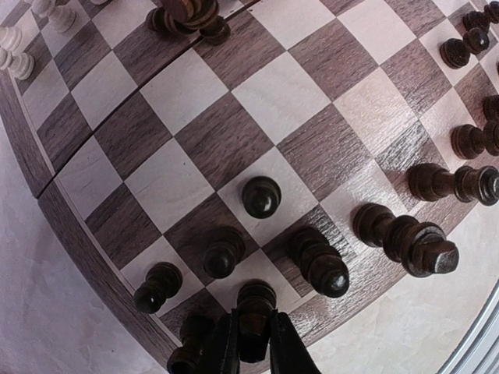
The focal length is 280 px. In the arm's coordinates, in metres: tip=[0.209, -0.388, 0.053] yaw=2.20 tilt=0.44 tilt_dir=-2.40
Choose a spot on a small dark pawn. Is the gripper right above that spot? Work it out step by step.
Small dark pawn: at (323, 268)
Spot straight below the gripper: (253, 323)
Error right in the image ≈ 0.021 m
Error up in the image ≈ 0.028 m
Image right, in the arm's axes = (cos(yaw), sin(yaw)) = (cos(2.20), sin(2.20)) = (-0.589, 0.808)
Image up, in the arm's axes = (-sin(yaw), cos(yaw)) = (-0.808, -0.589)
Move = error right * image right + error up * image up = 0.021 * (-0.589, 0.808) + 0.028 * (-0.808, -0.589) = (-0.035, 0.000) m
Target = tip + move = (0.209, -0.388) + (-0.035, 0.000) = (0.174, -0.388) m
Distance to move = sqrt((-0.035)^2 + 0.000^2) = 0.035 m
Lined up (within 0.02 m)? 0.035 >= 0.02, so no
